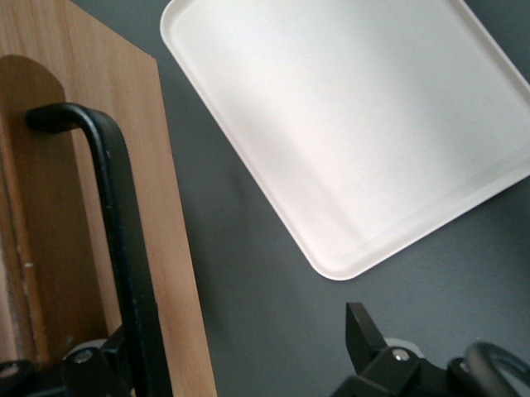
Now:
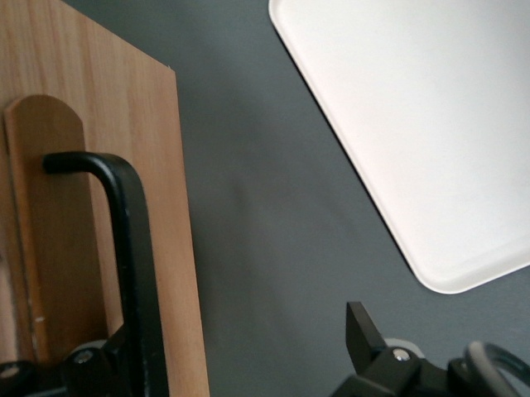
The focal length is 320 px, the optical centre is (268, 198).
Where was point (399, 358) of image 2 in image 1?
on the gripper
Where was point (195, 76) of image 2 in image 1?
hidden
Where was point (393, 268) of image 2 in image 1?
[294, 259]
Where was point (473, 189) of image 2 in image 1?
[355, 179]
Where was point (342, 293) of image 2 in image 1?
[251, 287]
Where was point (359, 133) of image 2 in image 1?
[250, 136]
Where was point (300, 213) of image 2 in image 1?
[207, 215]
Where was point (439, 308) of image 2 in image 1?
[339, 295]
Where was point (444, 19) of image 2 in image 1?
[312, 27]
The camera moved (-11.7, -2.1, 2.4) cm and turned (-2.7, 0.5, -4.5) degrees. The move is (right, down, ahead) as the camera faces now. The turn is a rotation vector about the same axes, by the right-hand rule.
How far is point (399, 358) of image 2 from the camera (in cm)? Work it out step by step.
In image 1: it moves with the camera, so can't triangulate
Depth by eye ≈ 9.3 cm
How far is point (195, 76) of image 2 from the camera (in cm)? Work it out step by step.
In image 1: hidden, so can't triangulate
Depth by eye ≈ 38.7 cm
